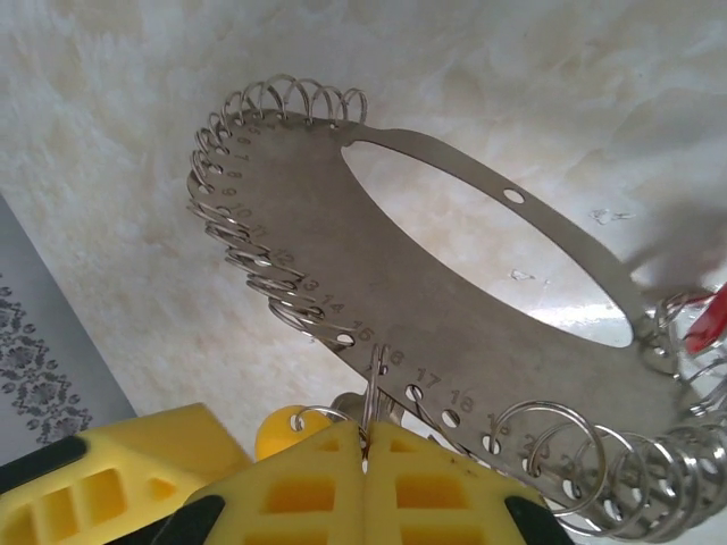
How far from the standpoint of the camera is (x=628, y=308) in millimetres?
214

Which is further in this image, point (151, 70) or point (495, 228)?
point (151, 70)

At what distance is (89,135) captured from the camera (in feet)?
1.34

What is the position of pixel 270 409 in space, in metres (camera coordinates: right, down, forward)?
(-0.091, 0.129, 0.436)

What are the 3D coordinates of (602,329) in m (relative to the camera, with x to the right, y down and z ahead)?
(0.122, 0.027, 0.227)

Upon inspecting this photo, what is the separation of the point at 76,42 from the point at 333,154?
26.8 centimetres

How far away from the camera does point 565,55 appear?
186 millimetres

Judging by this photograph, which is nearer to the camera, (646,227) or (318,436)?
(318,436)

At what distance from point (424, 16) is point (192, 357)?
403 millimetres

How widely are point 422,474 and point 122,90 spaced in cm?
39.4

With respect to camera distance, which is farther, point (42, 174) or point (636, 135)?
point (42, 174)

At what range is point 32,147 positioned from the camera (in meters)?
0.48

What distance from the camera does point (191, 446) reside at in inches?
4.20

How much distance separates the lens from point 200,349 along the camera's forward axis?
1.518 feet

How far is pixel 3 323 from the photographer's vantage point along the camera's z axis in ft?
1.99

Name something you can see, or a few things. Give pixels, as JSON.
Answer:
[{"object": "keyring", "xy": [306, 261]}]

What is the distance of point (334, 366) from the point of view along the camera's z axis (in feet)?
1.17

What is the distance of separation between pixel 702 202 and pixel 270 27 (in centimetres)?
23.7
